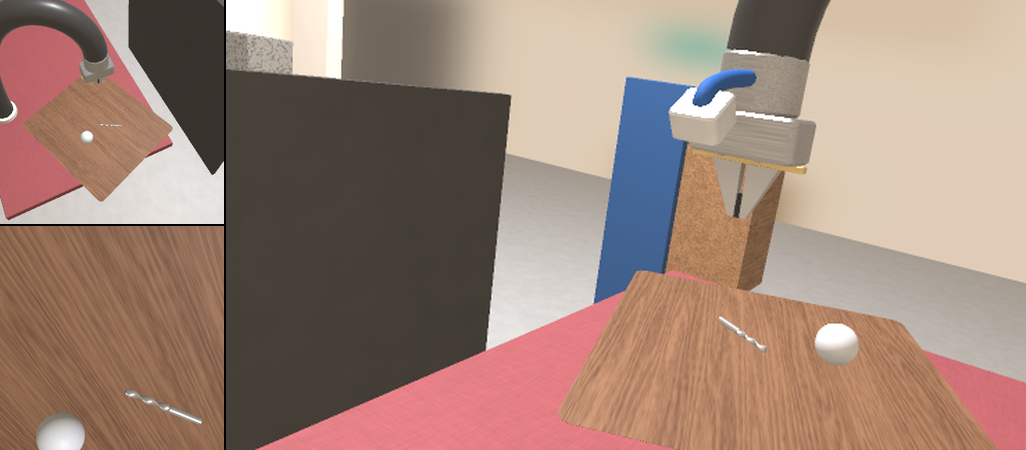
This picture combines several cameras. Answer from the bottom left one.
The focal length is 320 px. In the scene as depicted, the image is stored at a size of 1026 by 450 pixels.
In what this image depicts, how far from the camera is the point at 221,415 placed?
0.29 meters

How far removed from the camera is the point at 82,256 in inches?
9.06

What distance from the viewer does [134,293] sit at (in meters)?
0.24

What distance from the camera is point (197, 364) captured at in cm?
26.1

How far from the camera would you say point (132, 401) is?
289mm

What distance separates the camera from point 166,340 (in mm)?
254

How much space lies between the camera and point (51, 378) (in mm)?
287

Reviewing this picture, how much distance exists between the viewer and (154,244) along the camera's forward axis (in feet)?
0.72

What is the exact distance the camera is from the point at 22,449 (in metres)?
0.34
